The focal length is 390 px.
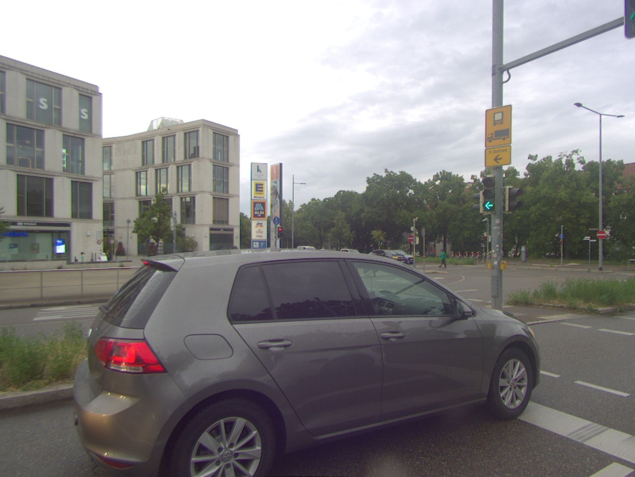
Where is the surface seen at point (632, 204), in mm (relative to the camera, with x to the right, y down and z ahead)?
(33185, -3461, 42141)

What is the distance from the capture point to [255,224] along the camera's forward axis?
1543 inches

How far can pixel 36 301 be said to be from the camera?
11.3 meters

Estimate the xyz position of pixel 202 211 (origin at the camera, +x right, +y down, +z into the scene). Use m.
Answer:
(-14.17, -3.20, 47.85)

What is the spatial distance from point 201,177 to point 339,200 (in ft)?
99.6

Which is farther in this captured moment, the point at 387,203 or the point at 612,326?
the point at 387,203

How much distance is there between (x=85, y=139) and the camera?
1440 inches

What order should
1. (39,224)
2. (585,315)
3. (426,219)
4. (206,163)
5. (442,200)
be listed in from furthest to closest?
(442,200), (426,219), (206,163), (39,224), (585,315)

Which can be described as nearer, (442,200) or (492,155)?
(492,155)

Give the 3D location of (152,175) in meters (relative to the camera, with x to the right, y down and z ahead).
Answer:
(-22.31, -8.17, 52.20)

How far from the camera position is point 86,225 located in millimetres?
36530

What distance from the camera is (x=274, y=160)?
3933 centimetres

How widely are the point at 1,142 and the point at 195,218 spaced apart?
20739mm

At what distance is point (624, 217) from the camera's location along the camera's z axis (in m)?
43.5

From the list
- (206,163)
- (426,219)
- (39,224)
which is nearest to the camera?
(39,224)

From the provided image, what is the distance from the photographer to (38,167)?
33185mm

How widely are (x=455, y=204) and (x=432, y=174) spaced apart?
17.3m

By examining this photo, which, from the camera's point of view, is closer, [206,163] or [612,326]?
[612,326]

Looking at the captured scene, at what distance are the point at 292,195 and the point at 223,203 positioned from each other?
9.31m

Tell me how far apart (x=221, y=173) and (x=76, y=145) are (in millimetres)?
16934

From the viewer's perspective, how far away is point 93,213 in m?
37.2

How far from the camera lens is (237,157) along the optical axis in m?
52.6

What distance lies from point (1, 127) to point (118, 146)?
24.6 metres
